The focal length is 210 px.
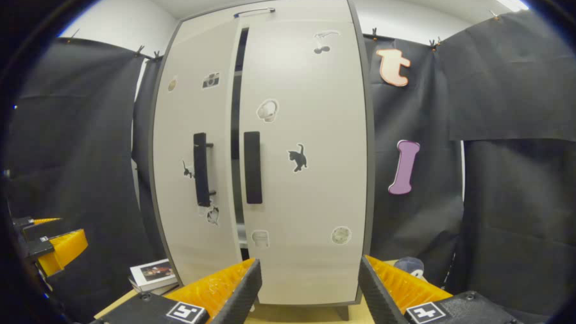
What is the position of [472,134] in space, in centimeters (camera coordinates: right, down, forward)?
(83.6, -17.7, 65.4)

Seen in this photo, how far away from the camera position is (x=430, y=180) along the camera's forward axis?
0.871 metres

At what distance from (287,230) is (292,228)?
0.45 inches

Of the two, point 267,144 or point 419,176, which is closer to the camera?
point 267,144

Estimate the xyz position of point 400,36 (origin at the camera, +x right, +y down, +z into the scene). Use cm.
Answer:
(62.9, -88.1, 86.5)

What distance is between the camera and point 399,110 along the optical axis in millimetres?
888

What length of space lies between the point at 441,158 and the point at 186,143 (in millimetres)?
1105

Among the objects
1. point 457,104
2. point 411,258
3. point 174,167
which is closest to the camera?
point 174,167

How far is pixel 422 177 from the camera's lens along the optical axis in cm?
88.1

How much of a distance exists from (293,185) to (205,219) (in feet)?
0.621

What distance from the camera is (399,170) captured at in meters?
0.898

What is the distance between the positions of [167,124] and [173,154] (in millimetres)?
79

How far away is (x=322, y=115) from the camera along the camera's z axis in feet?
1.264

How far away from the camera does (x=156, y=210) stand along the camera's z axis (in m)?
0.375

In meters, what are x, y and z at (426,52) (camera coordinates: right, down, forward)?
(0.783, -0.778, 0.845)

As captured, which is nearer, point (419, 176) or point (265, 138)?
point (265, 138)

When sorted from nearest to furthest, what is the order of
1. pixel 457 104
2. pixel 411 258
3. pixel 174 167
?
pixel 174 167 < pixel 411 258 < pixel 457 104

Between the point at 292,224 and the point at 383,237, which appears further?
the point at 383,237

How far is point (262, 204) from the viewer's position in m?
0.392

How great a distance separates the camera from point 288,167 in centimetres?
39.0

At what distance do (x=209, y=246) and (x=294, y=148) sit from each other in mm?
281

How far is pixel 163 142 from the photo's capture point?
0.377 meters

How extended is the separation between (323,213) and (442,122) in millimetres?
950
